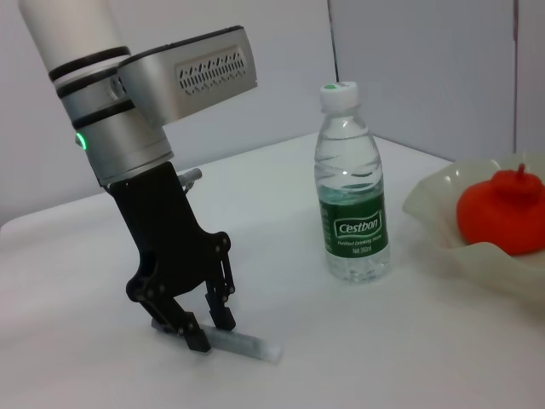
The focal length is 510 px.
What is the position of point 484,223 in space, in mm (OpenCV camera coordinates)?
(188, 16, 474)

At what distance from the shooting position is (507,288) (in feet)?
1.428

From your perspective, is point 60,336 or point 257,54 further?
point 257,54

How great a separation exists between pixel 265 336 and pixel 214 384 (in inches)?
2.45

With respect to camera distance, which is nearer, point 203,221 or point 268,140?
point 203,221

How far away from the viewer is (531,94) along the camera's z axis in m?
0.559

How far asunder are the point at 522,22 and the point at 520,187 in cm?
19.6

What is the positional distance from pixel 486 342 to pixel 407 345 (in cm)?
5.6

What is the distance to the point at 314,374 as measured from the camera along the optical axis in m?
0.381

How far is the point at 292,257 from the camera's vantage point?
1.786 feet

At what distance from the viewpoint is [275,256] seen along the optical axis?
1.811ft

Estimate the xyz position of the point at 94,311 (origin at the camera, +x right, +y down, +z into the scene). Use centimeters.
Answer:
(-18.1, 10.4, 51.1)

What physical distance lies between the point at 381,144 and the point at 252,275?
15.82 inches

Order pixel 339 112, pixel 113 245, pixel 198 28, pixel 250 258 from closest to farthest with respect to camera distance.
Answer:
pixel 339 112, pixel 250 258, pixel 113 245, pixel 198 28

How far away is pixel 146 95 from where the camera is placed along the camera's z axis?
30.1 centimetres

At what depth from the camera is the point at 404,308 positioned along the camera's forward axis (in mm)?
434

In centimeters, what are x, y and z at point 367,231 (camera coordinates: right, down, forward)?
(7.9, 2.2, 45.4)

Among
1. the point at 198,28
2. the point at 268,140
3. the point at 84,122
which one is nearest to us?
the point at 84,122

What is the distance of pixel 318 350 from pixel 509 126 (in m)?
0.369

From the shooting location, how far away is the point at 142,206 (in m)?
0.348

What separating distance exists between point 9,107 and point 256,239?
43.2 cm

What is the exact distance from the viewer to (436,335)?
15.71 inches

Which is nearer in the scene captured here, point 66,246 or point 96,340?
point 96,340
